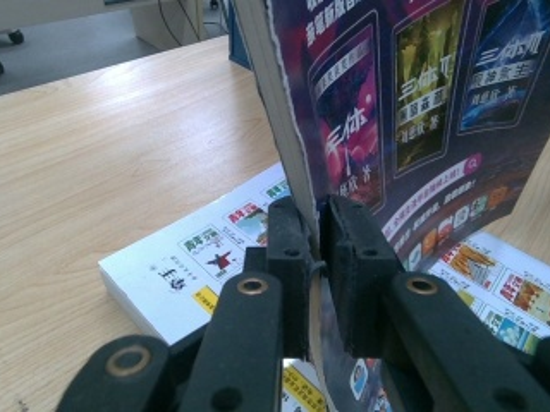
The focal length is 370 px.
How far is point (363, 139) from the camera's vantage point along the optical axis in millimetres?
109

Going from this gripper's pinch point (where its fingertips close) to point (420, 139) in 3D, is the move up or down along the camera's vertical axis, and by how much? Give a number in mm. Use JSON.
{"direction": "up", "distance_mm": 33}

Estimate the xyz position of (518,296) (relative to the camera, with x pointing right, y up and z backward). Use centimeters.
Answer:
(13.5, -5.0, -20.5)

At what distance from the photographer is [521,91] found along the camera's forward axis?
0.164 metres

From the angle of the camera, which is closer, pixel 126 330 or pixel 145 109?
pixel 126 330

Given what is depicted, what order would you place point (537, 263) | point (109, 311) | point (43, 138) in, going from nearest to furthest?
point (109, 311) → point (537, 263) → point (43, 138)

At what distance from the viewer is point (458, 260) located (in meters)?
0.220

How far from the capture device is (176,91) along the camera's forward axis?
378 mm

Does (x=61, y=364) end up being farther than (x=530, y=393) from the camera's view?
Yes

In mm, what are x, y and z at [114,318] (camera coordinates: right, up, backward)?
(-86, -60, -199)

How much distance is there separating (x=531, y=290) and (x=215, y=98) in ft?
1.002

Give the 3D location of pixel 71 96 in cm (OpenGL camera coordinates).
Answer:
(-19.7, 10.6, -36.1)

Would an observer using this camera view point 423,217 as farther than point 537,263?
No

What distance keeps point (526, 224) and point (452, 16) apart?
8.68 inches

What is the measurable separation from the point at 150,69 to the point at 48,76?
1461 mm

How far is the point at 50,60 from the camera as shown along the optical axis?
5.467 feet

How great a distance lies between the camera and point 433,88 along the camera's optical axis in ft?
0.422

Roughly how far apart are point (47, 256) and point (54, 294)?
3.0 centimetres

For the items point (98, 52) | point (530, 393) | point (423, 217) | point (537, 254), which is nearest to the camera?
point (530, 393)

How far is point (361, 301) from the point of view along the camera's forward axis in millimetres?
74

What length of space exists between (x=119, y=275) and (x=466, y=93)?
0.177 metres

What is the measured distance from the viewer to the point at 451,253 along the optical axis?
22.3 cm

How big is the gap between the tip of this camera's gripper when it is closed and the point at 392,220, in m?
0.063

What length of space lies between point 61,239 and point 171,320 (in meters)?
0.110

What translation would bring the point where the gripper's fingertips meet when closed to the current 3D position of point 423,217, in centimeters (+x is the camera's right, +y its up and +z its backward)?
(6.1, 0.2, -6.6)

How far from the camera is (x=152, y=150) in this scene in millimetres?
307

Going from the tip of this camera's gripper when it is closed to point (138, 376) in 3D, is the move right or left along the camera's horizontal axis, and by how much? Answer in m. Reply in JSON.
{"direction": "left", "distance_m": 0.029}
